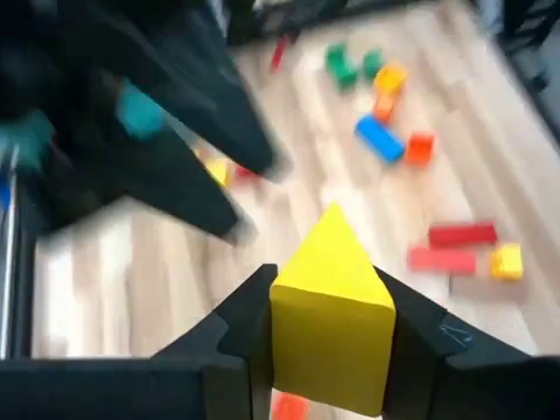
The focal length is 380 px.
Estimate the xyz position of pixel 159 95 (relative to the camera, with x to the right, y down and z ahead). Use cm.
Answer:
(-3.9, -3.7, 12.1)

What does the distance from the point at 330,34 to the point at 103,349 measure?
0.572 meters

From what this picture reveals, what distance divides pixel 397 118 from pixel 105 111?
45.8cm

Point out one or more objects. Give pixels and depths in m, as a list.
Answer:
- long yellow block (333, 306): 0.076 m

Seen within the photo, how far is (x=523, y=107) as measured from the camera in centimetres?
52.4

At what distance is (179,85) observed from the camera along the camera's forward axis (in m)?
0.121

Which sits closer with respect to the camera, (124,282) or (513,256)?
(513,256)

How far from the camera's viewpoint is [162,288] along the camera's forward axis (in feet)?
1.590

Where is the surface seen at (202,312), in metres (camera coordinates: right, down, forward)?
(-0.096, 0.126, 0.467)

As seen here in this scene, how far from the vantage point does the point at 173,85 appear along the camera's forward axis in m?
0.120

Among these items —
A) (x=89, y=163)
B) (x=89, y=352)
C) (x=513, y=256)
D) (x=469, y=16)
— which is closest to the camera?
(x=89, y=163)

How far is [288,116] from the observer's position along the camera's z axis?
567 millimetres

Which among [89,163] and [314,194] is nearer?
[89,163]

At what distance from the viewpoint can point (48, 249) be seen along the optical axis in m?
0.526

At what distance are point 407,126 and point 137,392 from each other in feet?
1.815

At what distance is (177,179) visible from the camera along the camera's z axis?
0.543 ft

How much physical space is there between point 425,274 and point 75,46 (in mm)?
429

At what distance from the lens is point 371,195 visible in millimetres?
500
